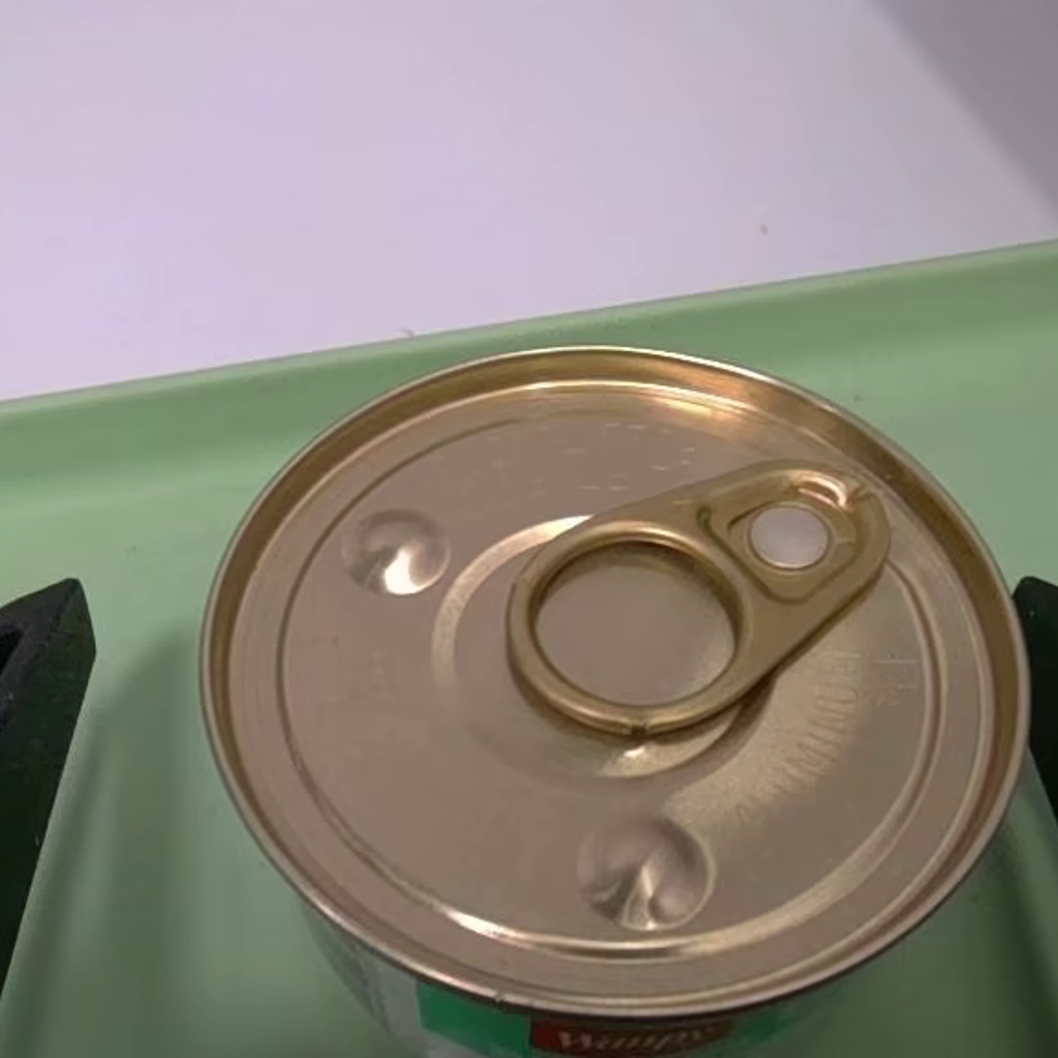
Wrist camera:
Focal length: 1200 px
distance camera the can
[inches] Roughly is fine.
4 inches
